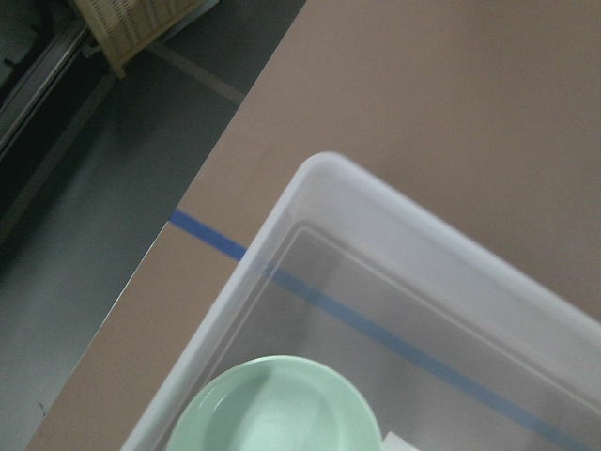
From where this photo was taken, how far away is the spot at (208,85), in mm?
1171 millimetres
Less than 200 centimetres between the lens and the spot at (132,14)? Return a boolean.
true
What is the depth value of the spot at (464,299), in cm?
28.5 centimetres
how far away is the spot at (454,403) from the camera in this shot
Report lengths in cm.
29.5 centimetres
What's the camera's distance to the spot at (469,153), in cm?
32.6 centimetres
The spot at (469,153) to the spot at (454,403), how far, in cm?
17.8 centimetres
